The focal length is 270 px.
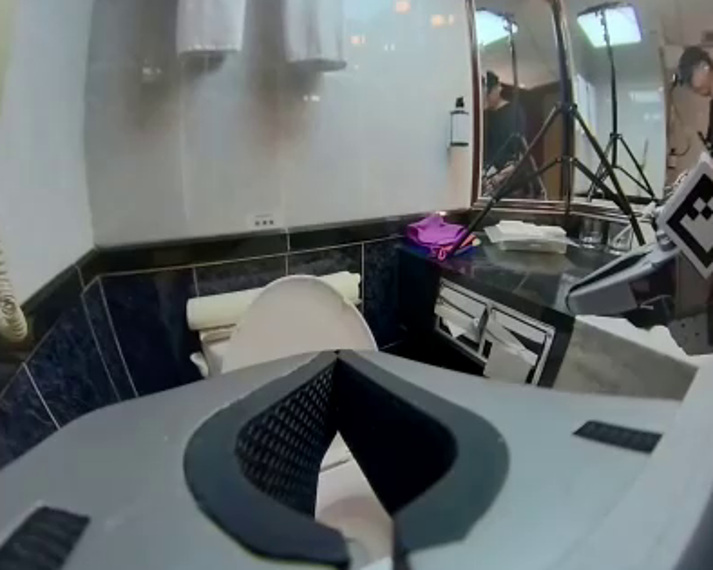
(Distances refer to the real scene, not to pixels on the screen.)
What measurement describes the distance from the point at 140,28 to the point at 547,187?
132.8 cm

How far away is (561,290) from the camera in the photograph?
0.55 metres

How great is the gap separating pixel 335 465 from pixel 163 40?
102.5 centimetres

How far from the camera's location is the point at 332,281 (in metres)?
0.72

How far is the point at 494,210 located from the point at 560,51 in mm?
577

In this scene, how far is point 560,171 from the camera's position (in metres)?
0.82

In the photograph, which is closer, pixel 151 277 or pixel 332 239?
pixel 151 277

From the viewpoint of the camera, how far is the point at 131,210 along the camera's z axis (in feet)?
1.55

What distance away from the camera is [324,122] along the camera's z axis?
59.9 centimetres

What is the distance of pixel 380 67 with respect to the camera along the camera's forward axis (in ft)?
1.99

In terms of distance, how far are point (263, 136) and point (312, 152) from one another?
0.427ft

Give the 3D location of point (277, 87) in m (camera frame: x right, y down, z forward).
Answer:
(-0.182, -0.454, 0.510)

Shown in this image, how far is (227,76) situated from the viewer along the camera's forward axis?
44.8 cm

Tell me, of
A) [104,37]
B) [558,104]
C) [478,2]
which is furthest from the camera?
[478,2]

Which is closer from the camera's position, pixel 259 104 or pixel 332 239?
pixel 259 104

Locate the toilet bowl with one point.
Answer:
(350, 503)

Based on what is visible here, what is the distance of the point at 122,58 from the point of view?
32.2cm

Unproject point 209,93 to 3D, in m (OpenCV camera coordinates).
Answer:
(-0.324, -0.405, 0.446)
